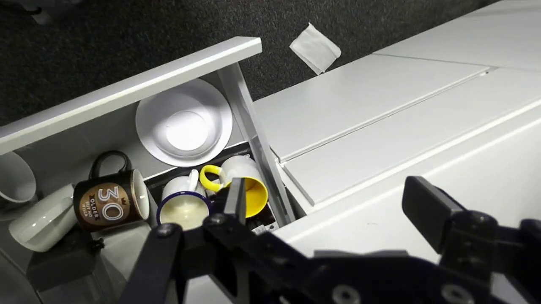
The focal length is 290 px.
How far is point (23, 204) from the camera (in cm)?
48.7
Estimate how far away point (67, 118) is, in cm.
35.0
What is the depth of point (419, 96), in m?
0.73
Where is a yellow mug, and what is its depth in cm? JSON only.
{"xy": [239, 167], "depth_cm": 52.6}
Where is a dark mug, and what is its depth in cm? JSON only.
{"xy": [111, 205], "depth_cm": 45.2}
